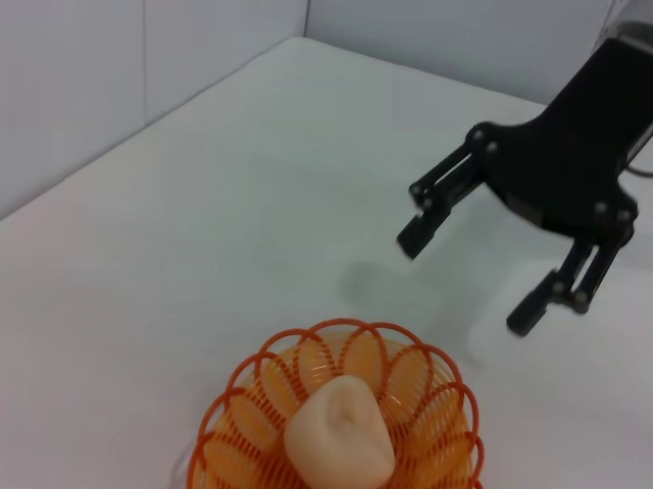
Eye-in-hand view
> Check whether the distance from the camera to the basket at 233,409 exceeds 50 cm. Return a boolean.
false
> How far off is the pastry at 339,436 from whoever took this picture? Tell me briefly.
Close to 29.2 cm.
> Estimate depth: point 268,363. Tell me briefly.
Roughly 34.5 cm from the viewpoint.
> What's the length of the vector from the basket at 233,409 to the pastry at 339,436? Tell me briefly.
Just about 6.1 cm.
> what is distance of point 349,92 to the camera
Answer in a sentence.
It's roughly 75.5 cm from the lens.
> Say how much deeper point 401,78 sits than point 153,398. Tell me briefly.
45.0 cm.
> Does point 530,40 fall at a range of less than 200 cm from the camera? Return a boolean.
true
